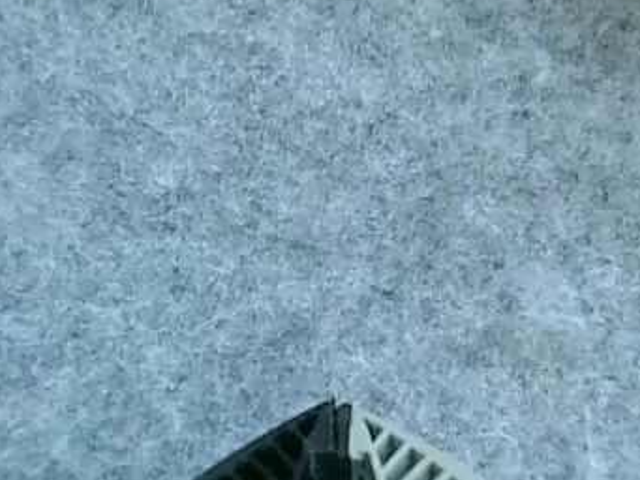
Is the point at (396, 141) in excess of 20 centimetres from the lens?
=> no
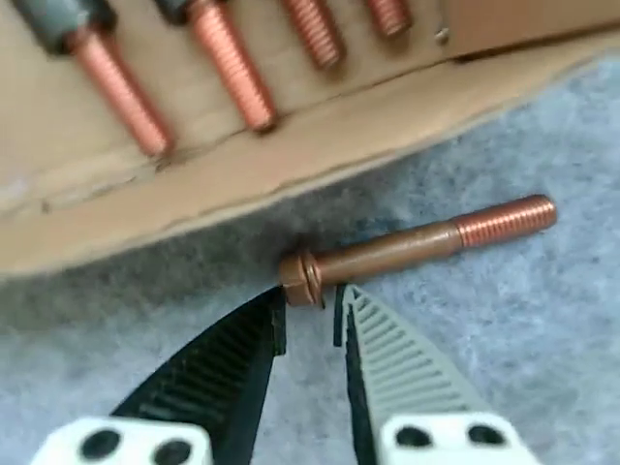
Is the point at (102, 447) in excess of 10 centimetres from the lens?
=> no
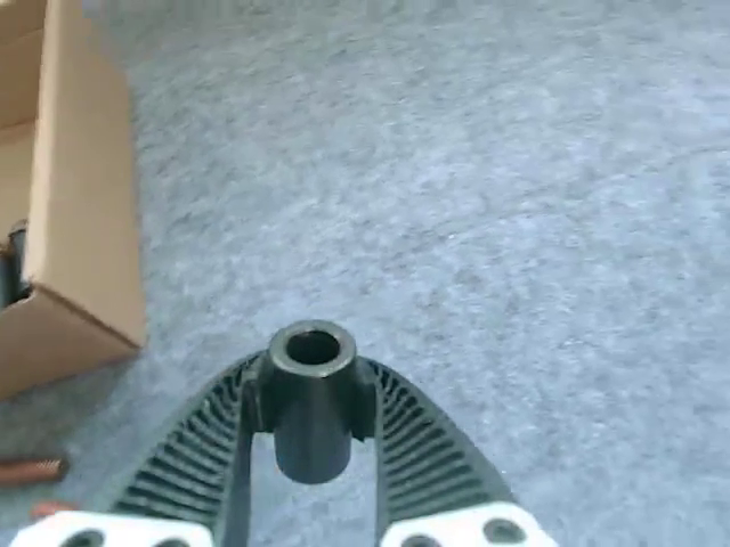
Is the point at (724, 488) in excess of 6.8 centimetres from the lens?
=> yes
